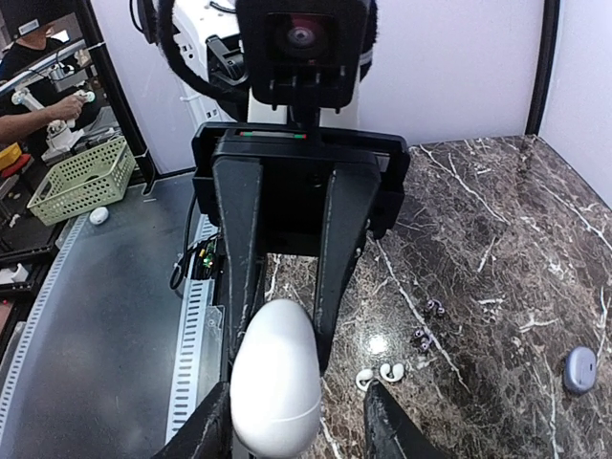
1. In this image, is pixel (465, 345) over 100 millimetres away from the camera?
1: No
2: Yes
2
2. In this image, is pixel (453, 338) over 200 millimetres away from the camera?
1: Yes
2: No
1
3. In this image, is pixel (286, 150) over 200 millimetres away from the camera?
1: Yes
2: No
2
4. In this image, is pixel (14, 218) over 2000 millimetres away from the camera?
1: Yes
2: No
1
5. In this image, is pixel (468, 163) over 1500 millimetres away from the camera?
1: No
2: Yes
1
6. In this image, is pixel (42, 382) over 800 millimetres away from the camera?
1: No
2: Yes
1
7. Pixel (168, 382) — depth?
1: 230 millimetres
2: 381 millimetres
2
